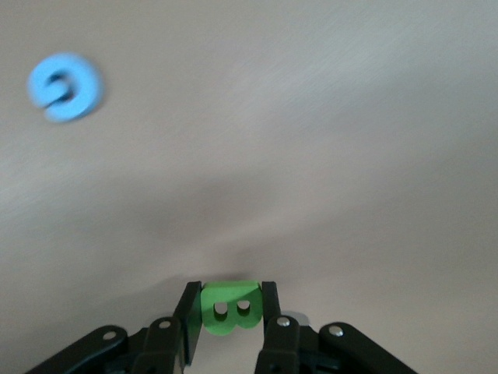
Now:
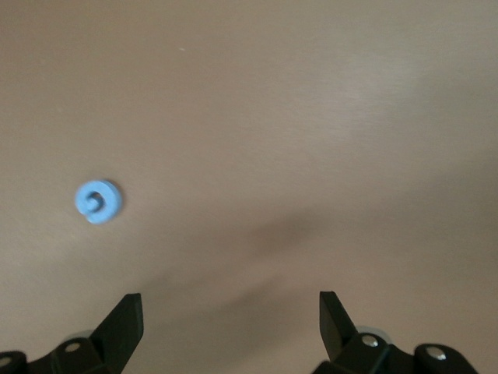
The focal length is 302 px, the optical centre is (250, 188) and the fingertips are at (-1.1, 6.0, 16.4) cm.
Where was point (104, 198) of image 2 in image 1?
[77, 84]
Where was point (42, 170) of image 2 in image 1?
out of view
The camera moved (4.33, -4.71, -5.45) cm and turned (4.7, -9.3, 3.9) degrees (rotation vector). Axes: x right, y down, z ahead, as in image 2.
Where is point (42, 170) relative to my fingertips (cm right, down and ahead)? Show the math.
Match in image 1: out of view, so can't triangulate
Depth by eye ~ 23.8 cm
Right of the camera ~ -16.6 cm
Down from the camera ~ -1.4 cm
Offset = (right, down, depth) - fingertips = (-16.6, -1.4, 23.8) - (-1.1, 6.0, 16.4) = (-15.5, -7.4, 7.4) cm
If I closed now, would that point be between the fingertips? no
